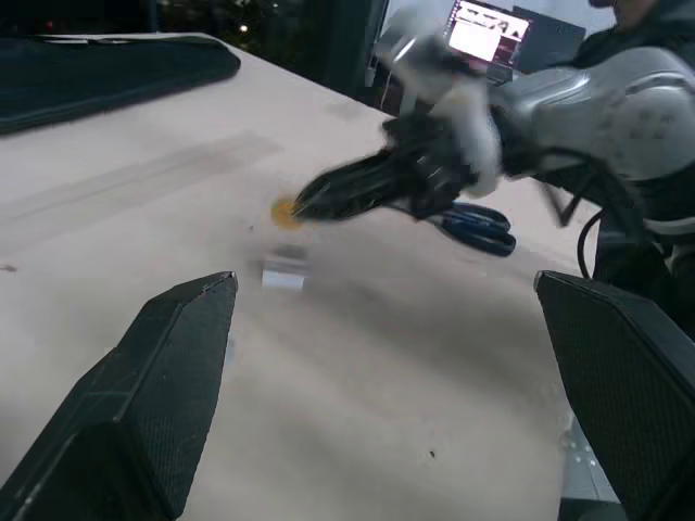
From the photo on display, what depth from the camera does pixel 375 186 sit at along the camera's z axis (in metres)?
0.246

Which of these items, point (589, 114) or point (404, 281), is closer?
point (589, 114)

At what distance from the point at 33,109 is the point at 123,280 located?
0.231 metres

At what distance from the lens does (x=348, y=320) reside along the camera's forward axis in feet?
0.927

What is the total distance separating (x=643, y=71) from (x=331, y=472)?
25.5 centimetres

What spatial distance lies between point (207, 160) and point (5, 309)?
224 millimetres

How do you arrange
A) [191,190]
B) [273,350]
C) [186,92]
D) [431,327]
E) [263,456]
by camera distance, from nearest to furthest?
[263,456], [273,350], [431,327], [191,190], [186,92]

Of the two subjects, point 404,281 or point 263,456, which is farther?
point 404,281

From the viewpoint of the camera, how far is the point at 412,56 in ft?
0.732

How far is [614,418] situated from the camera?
72 millimetres

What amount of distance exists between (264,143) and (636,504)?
0.453m

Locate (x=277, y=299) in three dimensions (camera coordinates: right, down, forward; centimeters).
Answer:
(-4.7, 2.5, 28.2)

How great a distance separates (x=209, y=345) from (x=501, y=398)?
0.225 m

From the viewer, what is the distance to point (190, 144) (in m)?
0.422

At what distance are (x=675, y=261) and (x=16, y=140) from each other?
0.509 m

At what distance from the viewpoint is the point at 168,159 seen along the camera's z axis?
38.9 cm

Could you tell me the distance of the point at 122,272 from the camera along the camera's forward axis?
10.48 inches

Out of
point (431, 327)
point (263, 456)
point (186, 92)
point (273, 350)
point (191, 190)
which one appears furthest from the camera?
point (186, 92)

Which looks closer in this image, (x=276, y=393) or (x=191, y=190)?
(x=276, y=393)

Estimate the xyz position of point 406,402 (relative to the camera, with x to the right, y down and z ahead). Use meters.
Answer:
(0.033, 0.080, 0.242)

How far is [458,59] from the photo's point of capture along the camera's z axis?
23.0 cm

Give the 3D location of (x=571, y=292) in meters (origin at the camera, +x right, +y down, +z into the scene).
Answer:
(0.047, 0.007, 0.089)

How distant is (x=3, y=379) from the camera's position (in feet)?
0.645
